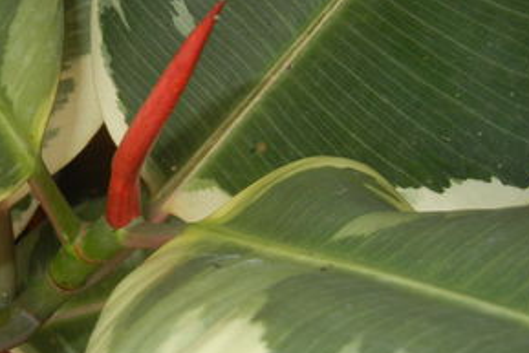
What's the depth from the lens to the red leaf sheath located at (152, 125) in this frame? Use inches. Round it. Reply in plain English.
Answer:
From the viewpoint of this photo, the red leaf sheath located at (152, 125) is 14 in away.
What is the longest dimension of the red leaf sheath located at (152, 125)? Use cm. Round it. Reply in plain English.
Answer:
In the real world, the longest dimension of the red leaf sheath located at (152, 125) is about 6 cm.
